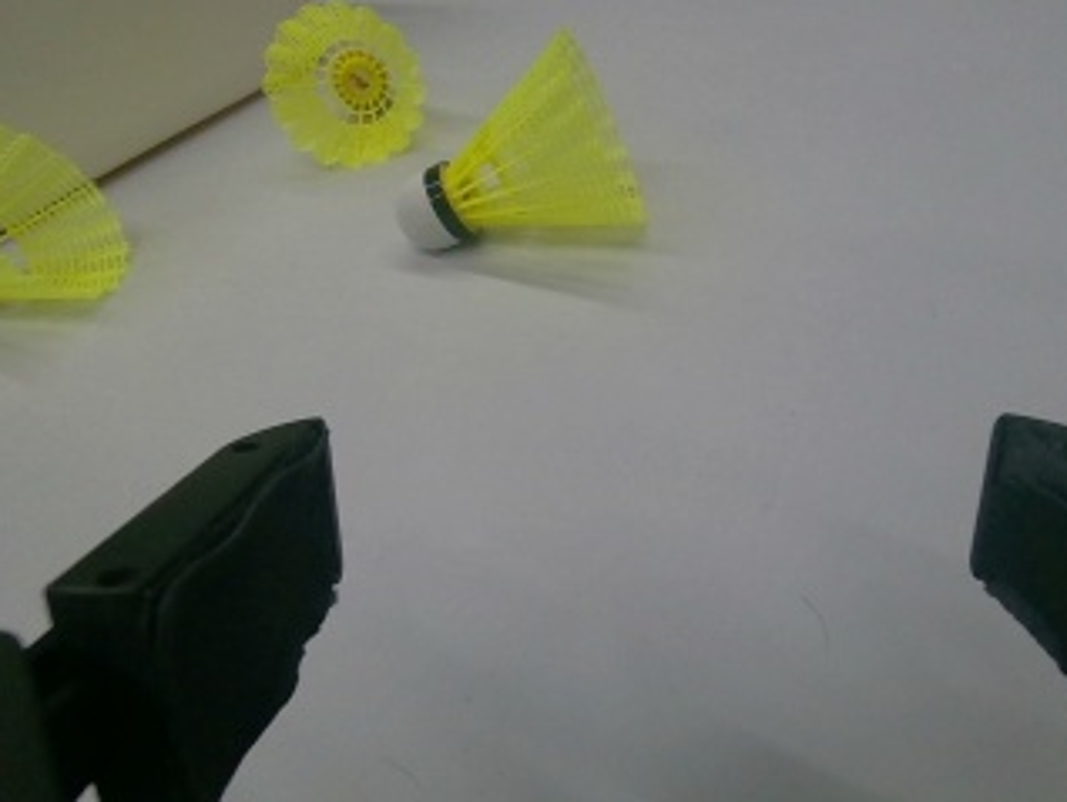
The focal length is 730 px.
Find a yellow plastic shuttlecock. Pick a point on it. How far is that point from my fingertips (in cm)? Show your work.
Where the fingertips would meet: at (650, 441), depth: about 11.2 cm
Yellow plastic shuttlecock: at (541, 172), depth: about 22.7 cm
Ahead = object depth - fingertip depth = 22.7 - 11.2 = 11.5 cm
Right of the fingertips: about -2.5 cm
Down from the fingertips: about -7.7 cm
Straight-line distance = sqrt(ahead^2 + right^2 + down^2) = sqrt(11.5^2 + (-2.5)^2 + (-7.7)^2) = 14.1 cm
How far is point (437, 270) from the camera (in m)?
0.250
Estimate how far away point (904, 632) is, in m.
0.137
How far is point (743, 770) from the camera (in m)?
0.125
